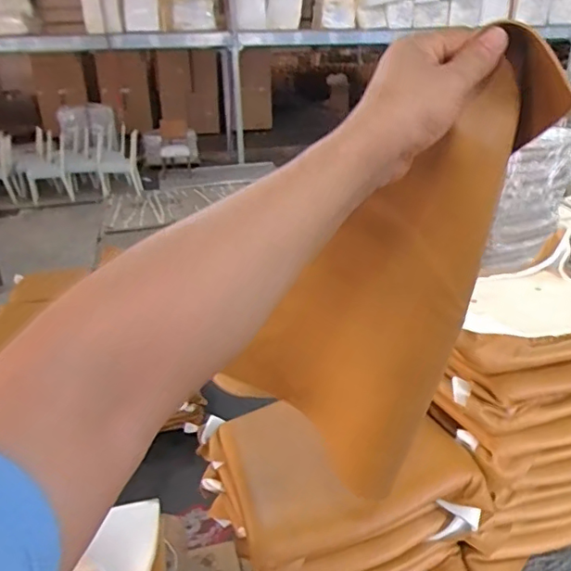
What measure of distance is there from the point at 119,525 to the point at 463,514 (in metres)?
0.675

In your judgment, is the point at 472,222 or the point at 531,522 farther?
the point at 531,522

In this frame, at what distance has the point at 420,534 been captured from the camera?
44.39 inches

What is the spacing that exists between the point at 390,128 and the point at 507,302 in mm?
1026

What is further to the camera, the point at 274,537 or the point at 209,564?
the point at 209,564

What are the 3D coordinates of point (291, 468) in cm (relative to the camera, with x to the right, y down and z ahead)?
(1.3, 40.6, 118.2)

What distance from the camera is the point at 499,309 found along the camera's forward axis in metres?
1.247

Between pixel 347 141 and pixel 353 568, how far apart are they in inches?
40.02

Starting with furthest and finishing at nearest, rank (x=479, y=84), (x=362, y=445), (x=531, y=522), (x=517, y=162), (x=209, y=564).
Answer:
(x=517, y=162)
(x=209, y=564)
(x=531, y=522)
(x=362, y=445)
(x=479, y=84)

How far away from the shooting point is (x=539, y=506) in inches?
46.54

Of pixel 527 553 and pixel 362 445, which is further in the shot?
pixel 527 553

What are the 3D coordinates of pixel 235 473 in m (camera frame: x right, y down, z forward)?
(-0.114, 0.430, 1.222)

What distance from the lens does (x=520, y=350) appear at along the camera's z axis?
1037 mm

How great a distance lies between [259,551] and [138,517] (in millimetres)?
289

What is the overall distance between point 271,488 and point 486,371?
1.700 ft

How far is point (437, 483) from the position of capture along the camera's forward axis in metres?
1.072

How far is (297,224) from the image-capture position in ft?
1.088

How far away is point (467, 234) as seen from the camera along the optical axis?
48.9 centimetres

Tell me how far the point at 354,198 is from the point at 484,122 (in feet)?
0.467

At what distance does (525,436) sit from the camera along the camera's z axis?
1085 mm

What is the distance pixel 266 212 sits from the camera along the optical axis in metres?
0.317

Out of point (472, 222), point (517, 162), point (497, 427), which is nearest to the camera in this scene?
point (472, 222)

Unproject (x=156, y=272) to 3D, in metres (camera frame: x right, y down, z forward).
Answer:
(-0.068, -0.007, 0.283)
